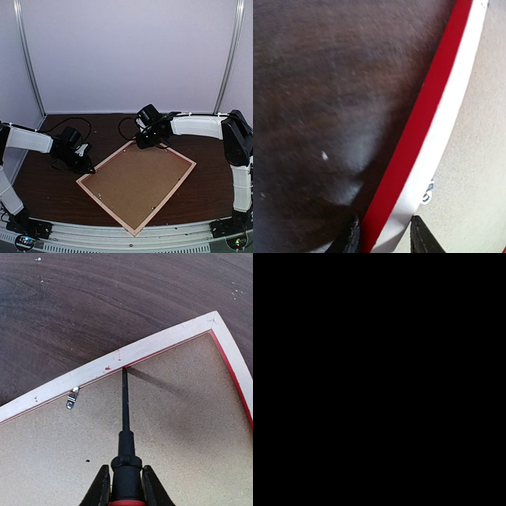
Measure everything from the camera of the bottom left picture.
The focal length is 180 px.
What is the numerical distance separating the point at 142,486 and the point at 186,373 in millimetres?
106

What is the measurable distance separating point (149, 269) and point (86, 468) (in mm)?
224

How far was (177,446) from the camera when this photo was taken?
142 mm

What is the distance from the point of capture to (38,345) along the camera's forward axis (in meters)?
0.184

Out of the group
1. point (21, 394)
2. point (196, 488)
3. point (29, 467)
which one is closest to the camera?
point (196, 488)

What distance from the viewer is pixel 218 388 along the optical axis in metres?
0.146

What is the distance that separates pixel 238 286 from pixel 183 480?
21.8 cm

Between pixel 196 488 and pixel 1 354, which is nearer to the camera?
pixel 196 488

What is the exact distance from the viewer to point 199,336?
0.504 ft

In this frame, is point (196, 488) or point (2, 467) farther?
point (2, 467)

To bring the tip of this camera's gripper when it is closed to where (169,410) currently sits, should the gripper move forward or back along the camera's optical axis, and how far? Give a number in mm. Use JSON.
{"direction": "forward", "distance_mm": 56}

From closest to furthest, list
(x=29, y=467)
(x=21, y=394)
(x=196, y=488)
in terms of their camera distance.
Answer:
(x=196, y=488)
(x=29, y=467)
(x=21, y=394)

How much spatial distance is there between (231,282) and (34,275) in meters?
0.262

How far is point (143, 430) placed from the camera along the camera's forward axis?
14.8 centimetres

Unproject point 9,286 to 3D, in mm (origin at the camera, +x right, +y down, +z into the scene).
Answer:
(-181, -144, 209)

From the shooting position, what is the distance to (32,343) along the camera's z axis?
0.186m

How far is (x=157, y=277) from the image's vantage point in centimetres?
17.8

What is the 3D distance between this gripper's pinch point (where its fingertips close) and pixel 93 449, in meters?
0.066

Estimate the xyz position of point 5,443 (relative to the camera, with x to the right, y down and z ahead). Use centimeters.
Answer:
(-13.9, 7.3, 16.3)

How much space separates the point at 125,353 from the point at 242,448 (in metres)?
0.141

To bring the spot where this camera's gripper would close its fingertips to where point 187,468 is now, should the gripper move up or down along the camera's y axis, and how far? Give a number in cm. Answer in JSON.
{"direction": "down", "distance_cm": 2.5}

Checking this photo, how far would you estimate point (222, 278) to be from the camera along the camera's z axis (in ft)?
0.556

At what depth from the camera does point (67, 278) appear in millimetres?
193

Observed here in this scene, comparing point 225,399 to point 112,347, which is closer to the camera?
point 225,399

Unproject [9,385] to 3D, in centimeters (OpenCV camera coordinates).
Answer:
(-14.0, 0.8, 18.2)

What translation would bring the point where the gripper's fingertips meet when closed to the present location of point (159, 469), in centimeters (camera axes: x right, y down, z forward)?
(2.9, 2.4, 4.9)

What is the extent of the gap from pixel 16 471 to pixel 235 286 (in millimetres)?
333
